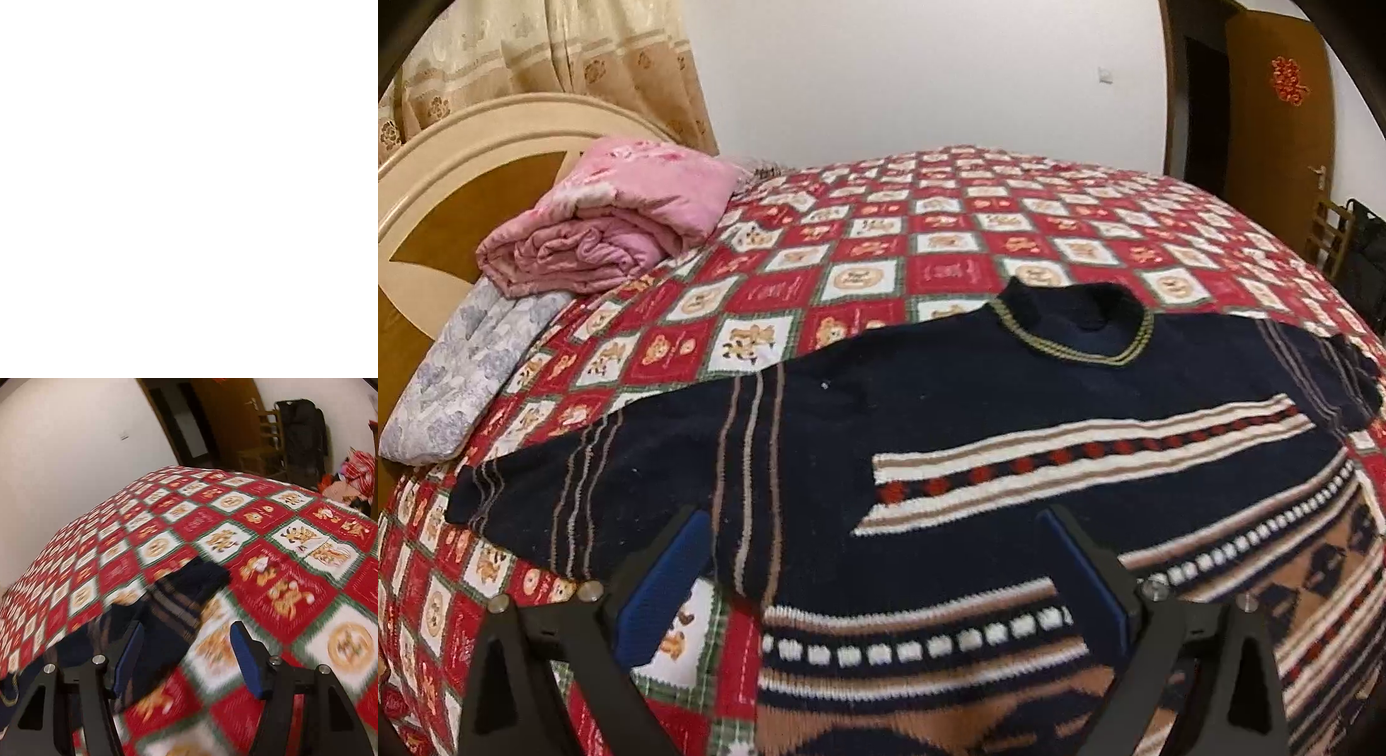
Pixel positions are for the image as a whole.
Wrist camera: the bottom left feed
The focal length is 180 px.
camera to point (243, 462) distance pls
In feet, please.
5.0 feet

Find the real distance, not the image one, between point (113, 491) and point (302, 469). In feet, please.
6.3 feet

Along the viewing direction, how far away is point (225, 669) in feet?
0.5 feet

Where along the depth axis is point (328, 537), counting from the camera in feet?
0.7 feet

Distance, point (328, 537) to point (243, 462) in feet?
5.6 feet

